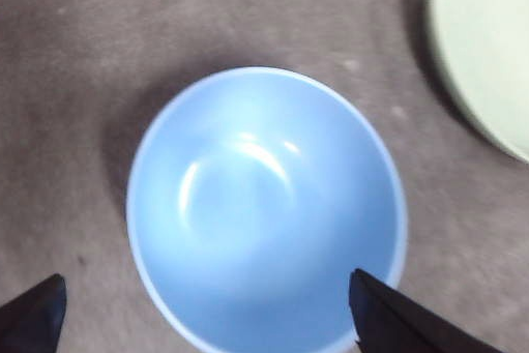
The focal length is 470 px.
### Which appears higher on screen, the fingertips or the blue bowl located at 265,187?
the blue bowl located at 265,187

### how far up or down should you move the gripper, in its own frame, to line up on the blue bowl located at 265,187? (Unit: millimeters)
30 mm down

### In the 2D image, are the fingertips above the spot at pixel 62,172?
no

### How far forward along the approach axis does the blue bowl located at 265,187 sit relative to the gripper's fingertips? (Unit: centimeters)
approx. 14.0 cm

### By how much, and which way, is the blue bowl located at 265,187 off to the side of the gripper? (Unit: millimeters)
31 mm to the right

